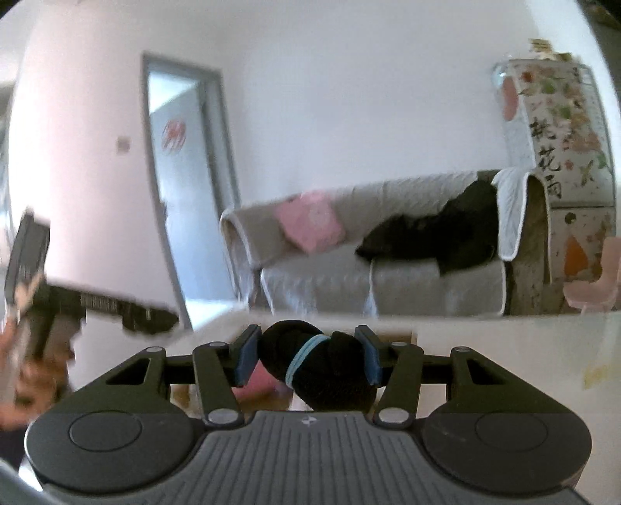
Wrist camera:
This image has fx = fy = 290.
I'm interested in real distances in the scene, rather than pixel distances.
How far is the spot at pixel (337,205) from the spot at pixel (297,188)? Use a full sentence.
The real-world distance between the spot at pixel (337,205) and the spot at pixel (297,188) is approximately 0.39 m.
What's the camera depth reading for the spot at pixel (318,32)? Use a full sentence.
Relative to the camera, the spot at pixel (318,32) sits at a depth of 1.61 m.
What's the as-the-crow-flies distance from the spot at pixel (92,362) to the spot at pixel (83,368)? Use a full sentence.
distance from the spot at pixel (92,362) to the spot at pixel (83,368) is roughly 0.07 m
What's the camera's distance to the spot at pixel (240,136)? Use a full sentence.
From the viewpoint of this photo, the spot at pixel (240,136) is 2.11 m away.
